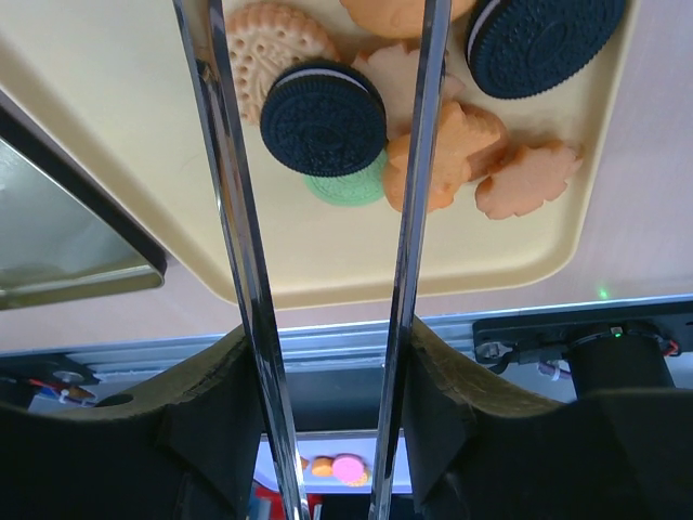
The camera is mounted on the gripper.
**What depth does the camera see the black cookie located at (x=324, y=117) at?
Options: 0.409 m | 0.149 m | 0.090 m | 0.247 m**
0.149 m

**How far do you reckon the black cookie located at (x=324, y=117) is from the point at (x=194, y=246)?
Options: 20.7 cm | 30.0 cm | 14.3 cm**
14.3 cm

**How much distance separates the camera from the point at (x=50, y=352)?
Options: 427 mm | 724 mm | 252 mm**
427 mm

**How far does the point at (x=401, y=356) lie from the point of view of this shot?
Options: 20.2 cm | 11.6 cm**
11.6 cm

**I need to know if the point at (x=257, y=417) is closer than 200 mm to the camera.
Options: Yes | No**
Yes

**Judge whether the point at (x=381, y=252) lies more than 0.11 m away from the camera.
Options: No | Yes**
Yes

